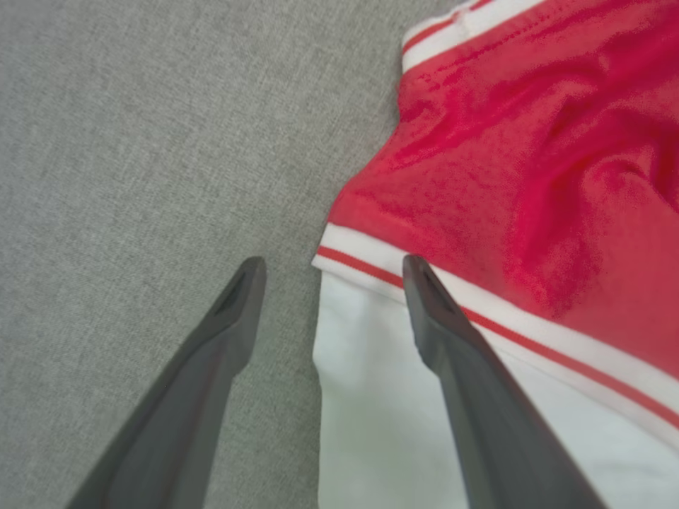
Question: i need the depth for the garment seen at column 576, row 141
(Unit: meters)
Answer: 0.115 m.

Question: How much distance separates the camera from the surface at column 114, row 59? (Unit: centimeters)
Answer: 12.9 cm.

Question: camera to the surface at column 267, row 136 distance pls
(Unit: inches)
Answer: 5.0 in.

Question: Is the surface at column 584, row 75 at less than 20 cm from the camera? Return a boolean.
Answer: True

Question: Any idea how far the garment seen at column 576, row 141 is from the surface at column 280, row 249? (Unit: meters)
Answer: 0.108 m.

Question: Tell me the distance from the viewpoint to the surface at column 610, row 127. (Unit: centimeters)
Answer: 11.3 cm.

